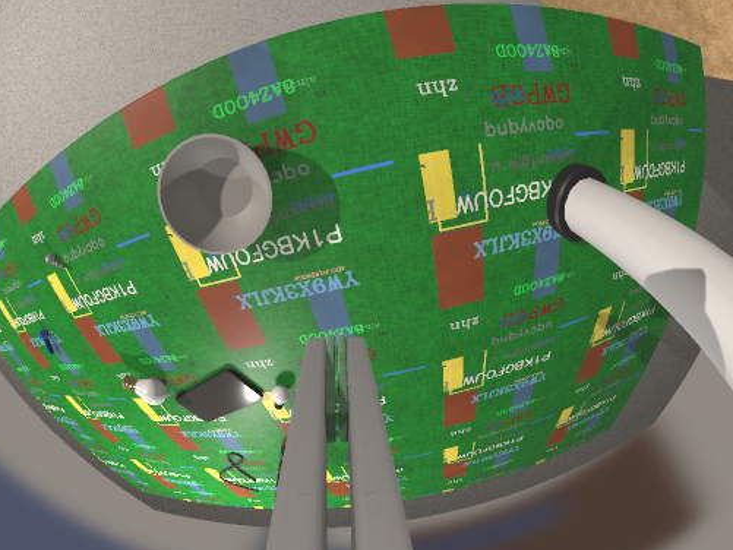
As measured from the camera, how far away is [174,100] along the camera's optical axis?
8.67 inches

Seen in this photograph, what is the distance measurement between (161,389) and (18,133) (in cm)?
190.8

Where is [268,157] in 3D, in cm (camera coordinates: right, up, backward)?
(-8.8, 10.8, -26.1)

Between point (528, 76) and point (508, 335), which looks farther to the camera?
point (508, 335)

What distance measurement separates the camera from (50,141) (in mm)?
876

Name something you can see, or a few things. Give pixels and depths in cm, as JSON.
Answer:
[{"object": "bowl", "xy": [215, 193], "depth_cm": 26.8}, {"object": "phone", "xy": [220, 395], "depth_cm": 40.8}, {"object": "bulb", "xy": [280, 397], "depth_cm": 39.0}]

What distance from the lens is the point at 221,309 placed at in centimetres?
34.0

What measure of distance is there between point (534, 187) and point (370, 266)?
200 millimetres

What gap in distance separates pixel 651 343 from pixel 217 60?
878mm

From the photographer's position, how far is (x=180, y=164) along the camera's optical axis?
236mm

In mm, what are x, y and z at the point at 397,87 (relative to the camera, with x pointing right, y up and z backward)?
(31, 164, -239)

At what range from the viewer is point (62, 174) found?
0.230m

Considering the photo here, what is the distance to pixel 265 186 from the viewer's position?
0.256 meters

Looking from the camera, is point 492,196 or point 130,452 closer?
point 492,196

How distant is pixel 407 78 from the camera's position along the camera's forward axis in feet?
0.773

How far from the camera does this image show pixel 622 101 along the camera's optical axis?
244mm

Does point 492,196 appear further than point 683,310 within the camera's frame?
Yes

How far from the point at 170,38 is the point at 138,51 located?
166mm
